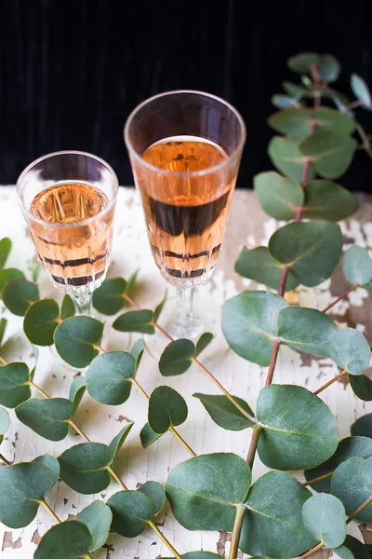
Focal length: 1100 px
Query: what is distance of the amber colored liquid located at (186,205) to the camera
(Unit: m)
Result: It's about 0.589 metres away.
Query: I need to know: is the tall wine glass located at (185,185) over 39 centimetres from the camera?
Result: Yes
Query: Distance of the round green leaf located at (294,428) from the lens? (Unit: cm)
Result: The depth is 57.6 centimetres.
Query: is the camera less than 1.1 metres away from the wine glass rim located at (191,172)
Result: Yes
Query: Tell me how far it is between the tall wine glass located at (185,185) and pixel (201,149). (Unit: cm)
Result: roughly 5.9 centimetres
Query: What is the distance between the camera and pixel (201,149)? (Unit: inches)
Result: Close to 24.8 inches.
